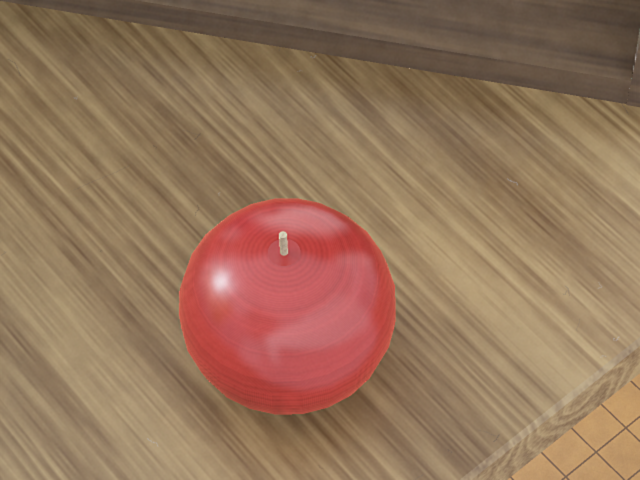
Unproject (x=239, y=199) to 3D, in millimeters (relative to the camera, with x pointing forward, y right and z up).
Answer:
(640, -30, 15)

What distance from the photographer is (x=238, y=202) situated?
0.639m

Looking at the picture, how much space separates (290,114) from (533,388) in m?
0.147

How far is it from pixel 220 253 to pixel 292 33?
0.482 ft

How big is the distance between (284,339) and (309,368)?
0.013 meters

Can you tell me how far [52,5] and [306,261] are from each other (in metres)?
0.205

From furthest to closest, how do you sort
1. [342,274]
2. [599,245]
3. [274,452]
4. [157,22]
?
[157,22] → [599,245] → [274,452] → [342,274]

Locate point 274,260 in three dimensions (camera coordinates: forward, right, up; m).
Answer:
(0.545, -0.014, -0.007)

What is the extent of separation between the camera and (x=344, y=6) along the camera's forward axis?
0.672 m

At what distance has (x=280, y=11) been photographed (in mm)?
671

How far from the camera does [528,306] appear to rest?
24.10 inches

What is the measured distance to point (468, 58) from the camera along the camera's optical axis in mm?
660

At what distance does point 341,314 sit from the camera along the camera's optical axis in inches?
21.42

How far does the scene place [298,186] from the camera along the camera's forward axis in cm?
64.3

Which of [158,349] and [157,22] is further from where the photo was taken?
[157,22]

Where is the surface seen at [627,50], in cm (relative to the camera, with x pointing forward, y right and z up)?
(65.7, 11.8, 7.3)

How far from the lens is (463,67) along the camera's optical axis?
0.665 metres

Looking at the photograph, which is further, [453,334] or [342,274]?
[453,334]

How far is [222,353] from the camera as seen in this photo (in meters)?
0.548

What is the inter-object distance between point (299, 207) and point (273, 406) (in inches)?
2.58

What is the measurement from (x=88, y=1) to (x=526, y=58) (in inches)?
6.90

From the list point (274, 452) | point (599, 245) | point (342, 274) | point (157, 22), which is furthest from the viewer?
point (157, 22)
